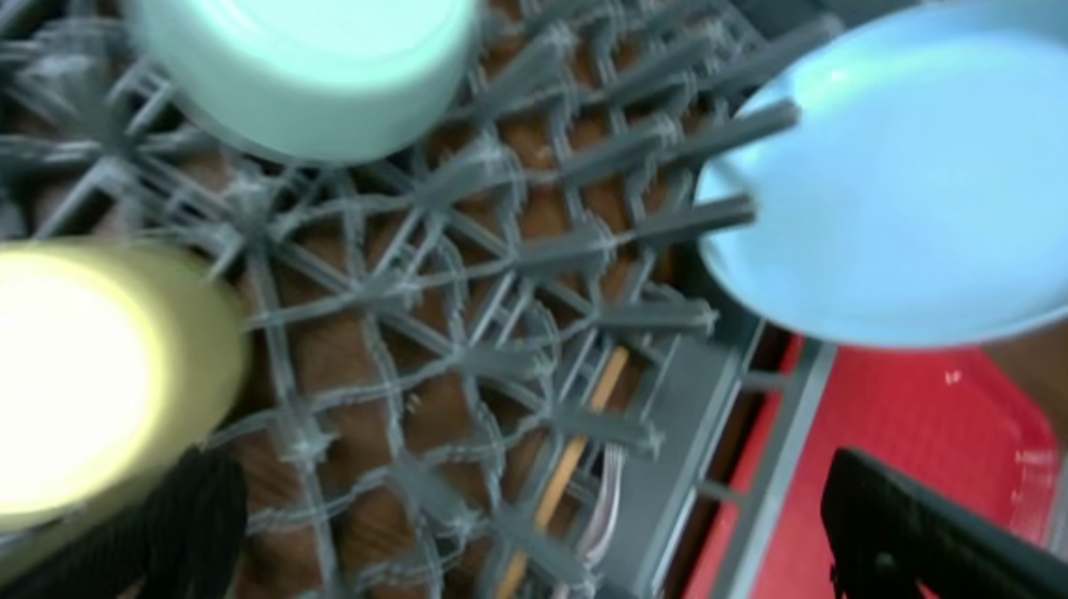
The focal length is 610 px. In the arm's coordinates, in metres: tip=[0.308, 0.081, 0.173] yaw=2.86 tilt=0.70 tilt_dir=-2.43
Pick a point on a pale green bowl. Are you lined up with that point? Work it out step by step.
Pale green bowl: pixel (311, 23)
Going straight down, the gripper lands at: (359, 390)
Offset right in the picture: about -0.031 m
Offset up in the picture: about 0.112 m
Picture right, in the arm's axes = (cos(yaw), sin(yaw)) = (cos(2.86), sin(2.86)) = (-0.961, 0.278)
Picture up, in the arm's axes = (-sin(yaw), cos(yaw)) = (-0.278, -0.961)
Move = offset right * picture right + offset up * picture up = -0.031 * (-0.961, 0.278) + 0.112 * (-0.278, -0.961) = (-0.001, -0.116) m
New position = tip + move = (0.308, 0.081) + (-0.001, -0.116) = (0.307, -0.035) m
Distance to move = sqrt((-0.001)^2 + (-0.116)^2) = 0.116 m
Lined up (within 0.02 m)? 0.116 >= 0.02, so no
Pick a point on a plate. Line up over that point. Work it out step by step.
Plate: pixel (946, 172)
Going straight down, the gripper lands at: (359, 390)
Offset right in the picture: about 0.218 m
Offset up in the picture: about 0.092 m
Picture right, in the arm's axes = (cos(yaw), sin(yaw)) = (cos(2.86), sin(2.86)) = (-0.961, 0.278)
Picture up, in the arm's axes = (-sin(yaw), cos(yaw)) = (-0.278, -0.961)
Move = offset right * picture right + offset up * picture up = 0.218 * (-0.961, 0.278) + 0.092 * (-0.278, -0.961) = (-0.235, -0.028) m
New position = tip + move = (0.308, 0.081) + (-0.235, -0.028) = (0.073, 0.053) m
Distance to move = sqrt((-0.235)^2 + (-0.028)^2) = 0.237 m
Already lined up (within 0.02 m)? 0.237 >= 0.02, so no
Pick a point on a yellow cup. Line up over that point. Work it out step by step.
Yellow cup: pixel (67, 386)
Going straight down, the gripper lands at: (359, 390)
Offset right in the picture: about -0.075 m
Offset up in the picture: about 0.013 m
Picture right, in the arm's axes = (cos(yaw), sin(yaw)) = (cos(2.86), sin(2.86)) = (-0.961, 0.278)
Picture up, in the arm's axes = (-sin(yaw), cos(yaw)) = (-0.278, -0.961)
Move = offset right * picture right + offset up * picture up = -0.075 * (-0.961, 0.278) + 0.013 * (-0.278, -0.961) = (0.068, -0.033) m
New position = tip + move = (0.308, 0.081) + (0.068, -0.033) = (0.376, 0.048) m
Distance to move = sqrt(0.068^2 + (-0.033)^2) = 0.076 m
Already lined up (within 0.02 m)? 0.076 >= 0.02, so no
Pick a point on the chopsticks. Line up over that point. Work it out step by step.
Chopsticks: pixel (566, 462)
Going straight down, the gripper lands at: (359, 390)
Offset right in the picture: about 0.089 m
Offset up in the picture: about -0.033 m
Picture right, in the arm's axes = (cos(yaw), sin(yaw)) = (cos(2.86), sin(2.86)) = (-0.961, 0.278)
Picture up, in the arm's axes = (-sin(yaw), cos(yaw)) = (-0.278, -0.961)
Move = offset right * picture right + offset up * picture up = 0.089 * (-0.961, 0.278) + (-0.033) * (-0.278, -0.961) = (-0.076, 0.056) m
New position = tip + move = (0.308, 0.081) + (-0.076, 0.056) = (0.232, 0.137) m
Distance to move = sqrt((-0.076)^2 + 0.056^2) = 0.094 m
Already lined up (within 0.02 m)? 0.094 >= 0.02, so no
